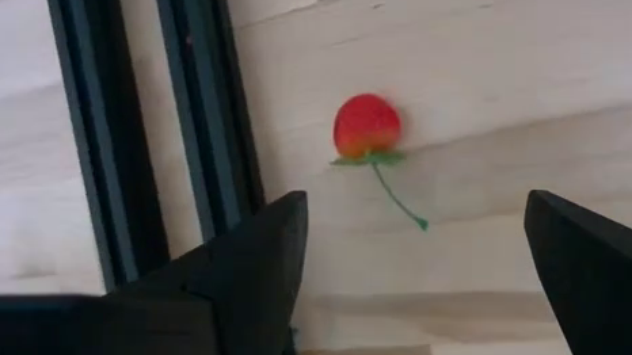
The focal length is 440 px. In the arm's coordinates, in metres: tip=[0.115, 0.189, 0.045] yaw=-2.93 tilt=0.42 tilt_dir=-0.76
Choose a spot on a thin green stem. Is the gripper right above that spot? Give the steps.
Thin green stem: at (422, 222)
Where the gripper would land: (432, 186)
Error right in the picture: about -0.004 m
Error up in the picture: about -0.014 m
Picture right, in the arm's axes = (cos(yaw), sin(yaw)) = (cos(-2.93), sin(-2.93)) = (-0.978, -0.210)
Picture up, in the arm's axes = (-sin(yaw), cos(yaw)) = (0.210, -0.978)
Move = error right * picture right + error up * picture up = -0.004 * (-0.978, -0.210) + (-0.014) * (0.210, -0.978) = (0.001, 0.015) m
Goal = tip + move = (0.115, 0.189) + (0.001, 0.015) = (0.116, 0.204) m
Length of the move = sqrt(0.001^2 + 0.015^2) = 0.015 m
Lined up (within 0.02 m)? 0.015 < 0.02, so yes
